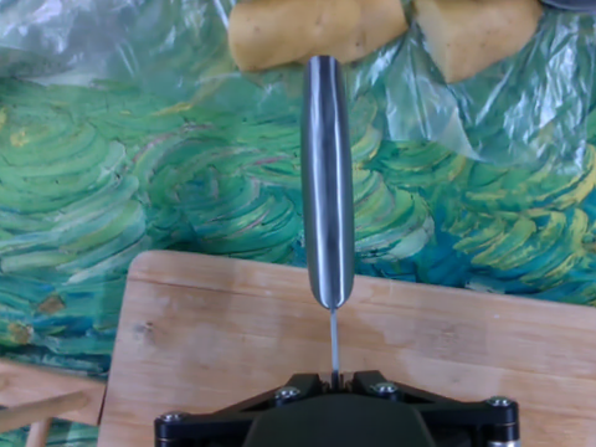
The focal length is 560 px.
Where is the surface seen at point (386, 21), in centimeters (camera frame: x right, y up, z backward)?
(5.0, 11.9, -33.5)

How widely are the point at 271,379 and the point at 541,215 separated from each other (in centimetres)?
17.8

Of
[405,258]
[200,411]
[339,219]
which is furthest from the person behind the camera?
[405,258]

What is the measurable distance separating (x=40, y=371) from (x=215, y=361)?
9.1cm

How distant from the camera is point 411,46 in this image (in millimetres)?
343

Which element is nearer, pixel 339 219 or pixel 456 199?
pixel 339 219

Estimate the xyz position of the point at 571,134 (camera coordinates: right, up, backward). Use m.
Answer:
(0.161, 0.053, -0.334)

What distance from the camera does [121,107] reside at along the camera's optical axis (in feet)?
1.128

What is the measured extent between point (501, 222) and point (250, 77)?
6.69 inches

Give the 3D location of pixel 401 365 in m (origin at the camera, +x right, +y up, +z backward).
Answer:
(0.052, -0.073, -0.297)

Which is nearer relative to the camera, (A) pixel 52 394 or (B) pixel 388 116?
(A) pixel 52 394

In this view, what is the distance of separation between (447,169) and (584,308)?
10.7 cm

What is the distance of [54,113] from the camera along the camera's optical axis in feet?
1.132

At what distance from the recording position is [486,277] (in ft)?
1.038

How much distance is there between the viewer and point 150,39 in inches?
13.47

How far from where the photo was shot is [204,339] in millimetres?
302

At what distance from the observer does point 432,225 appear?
1.055 ft

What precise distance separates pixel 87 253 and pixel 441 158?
0.208 m

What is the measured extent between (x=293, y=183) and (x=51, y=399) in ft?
0.535

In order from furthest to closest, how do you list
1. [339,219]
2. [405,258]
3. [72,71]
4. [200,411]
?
[72,71] → [405,258] → [200,411] → [339,219]

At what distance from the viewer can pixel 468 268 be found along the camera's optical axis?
0.317m

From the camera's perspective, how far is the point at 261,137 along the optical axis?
340 mm
